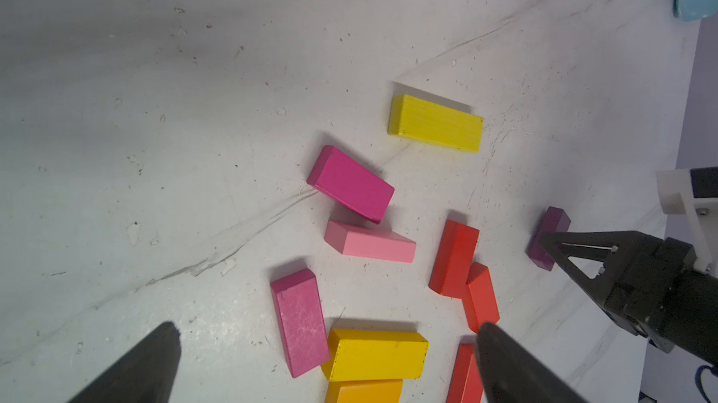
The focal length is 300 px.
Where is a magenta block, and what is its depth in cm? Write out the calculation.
Pixel: (295, 292)
Edges: (291, 274), (310, 369)
Apparent size = sqrt((310 - 291)^2 + (369 - 274)^2) = 97 px
True size ≈ 6.3 cm
Depth = focal length * true size / apparent size = 300 * 6.3 / 97 = 19.5 cm
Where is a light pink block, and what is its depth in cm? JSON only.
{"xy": [357, 241], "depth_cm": 19.4}
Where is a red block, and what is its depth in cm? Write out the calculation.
Pixel: (459, 237)
Edges: (437, 255), (470, 264)
Apparent size = sqrt((470 - 437)^2 + (264 - 255)^2) = 34 px
True size ≈ 3.1 cm
Depth = focal length * true size / apparent size = 300 * 3.1 / 34 = 27.4 cm
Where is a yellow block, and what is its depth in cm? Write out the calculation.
Pixel: (427, 122)
Edges: (431, 143), (440, 105)
Apparent size = sqrt((440 - 431)^2 + (143 - 105)^2) = 39 px
True size ≈ 3.0 cm
Depth = focal length * true size / apparent size = 300 * 3.0 / 39 = 23.1 cm
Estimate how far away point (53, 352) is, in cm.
15.4
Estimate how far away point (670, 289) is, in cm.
22.4
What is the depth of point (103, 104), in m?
0.15
